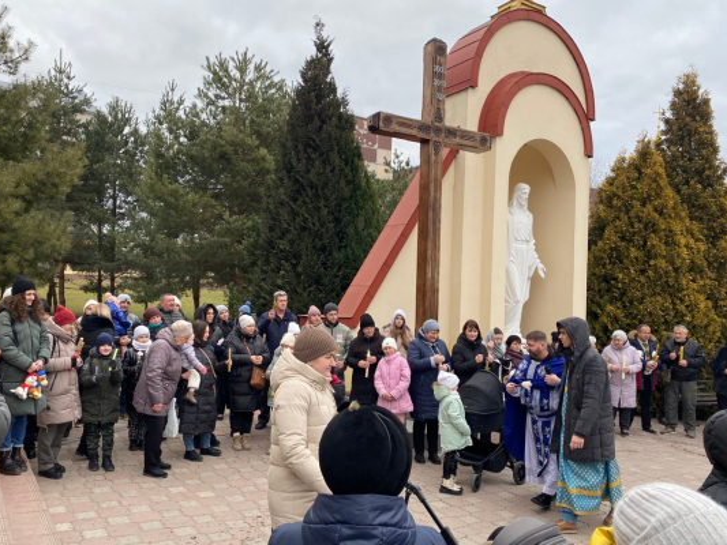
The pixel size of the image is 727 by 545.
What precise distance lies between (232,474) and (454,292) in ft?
16.6

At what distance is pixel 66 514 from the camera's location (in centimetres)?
535

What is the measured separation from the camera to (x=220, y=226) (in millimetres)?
18176

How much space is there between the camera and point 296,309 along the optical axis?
12.6 meters

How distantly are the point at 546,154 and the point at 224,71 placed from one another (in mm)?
11918

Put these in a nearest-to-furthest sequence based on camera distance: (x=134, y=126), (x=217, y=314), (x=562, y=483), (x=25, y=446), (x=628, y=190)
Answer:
(x=562, y=483) → (x=25, y=446) → (x=217, y=314) → (x=628, y=190) → (x=134, y=126)

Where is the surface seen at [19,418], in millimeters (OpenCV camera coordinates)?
(-3512, 1498, 6097)

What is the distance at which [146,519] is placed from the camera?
5307mm

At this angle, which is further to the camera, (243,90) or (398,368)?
(243,90)

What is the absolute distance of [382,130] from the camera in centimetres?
824

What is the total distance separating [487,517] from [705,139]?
1142 centimetres

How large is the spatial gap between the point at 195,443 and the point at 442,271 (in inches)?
196

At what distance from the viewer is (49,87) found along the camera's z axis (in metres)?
14.5

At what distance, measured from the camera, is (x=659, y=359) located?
1062 centimetres

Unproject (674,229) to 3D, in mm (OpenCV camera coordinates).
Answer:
(6241, -863, 12271)

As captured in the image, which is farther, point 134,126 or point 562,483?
point 134,126

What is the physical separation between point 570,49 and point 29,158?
12.6 m

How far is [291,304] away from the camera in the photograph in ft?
41.5

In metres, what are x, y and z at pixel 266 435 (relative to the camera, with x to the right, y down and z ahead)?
(-1.39, 2.34, 8.64)

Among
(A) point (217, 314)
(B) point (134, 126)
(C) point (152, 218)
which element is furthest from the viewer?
(B) point (134, 126)

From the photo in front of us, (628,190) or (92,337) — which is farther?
(628,190)

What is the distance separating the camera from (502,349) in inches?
377

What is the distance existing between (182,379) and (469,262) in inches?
210
